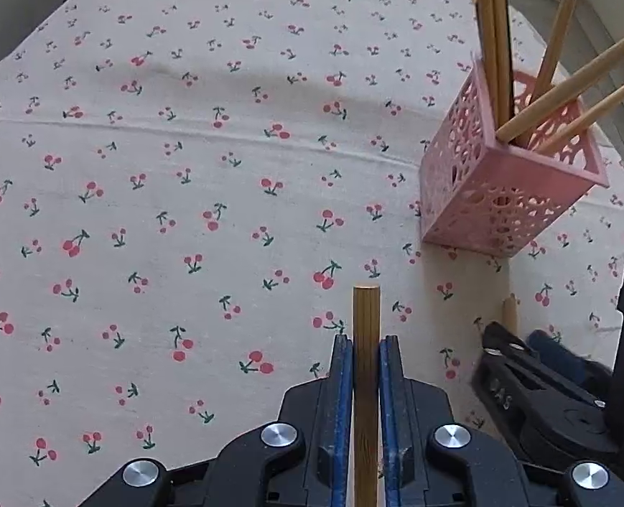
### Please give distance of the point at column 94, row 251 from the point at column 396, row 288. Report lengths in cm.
roughly 18.3 cm

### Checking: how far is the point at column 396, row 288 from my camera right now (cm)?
About 26.3 cm.

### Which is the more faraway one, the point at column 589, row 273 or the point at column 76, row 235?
The point at column 589, row 273, it's more distant.

